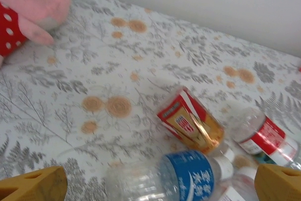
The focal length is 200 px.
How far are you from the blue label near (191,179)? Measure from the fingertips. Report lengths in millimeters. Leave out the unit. 142
